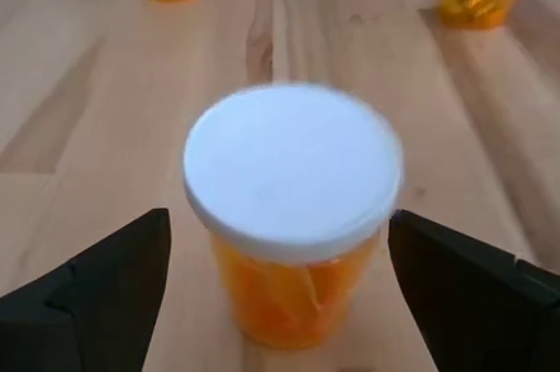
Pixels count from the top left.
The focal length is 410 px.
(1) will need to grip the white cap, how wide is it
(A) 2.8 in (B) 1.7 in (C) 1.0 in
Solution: B
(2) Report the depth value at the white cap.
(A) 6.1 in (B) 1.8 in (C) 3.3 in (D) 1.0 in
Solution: C
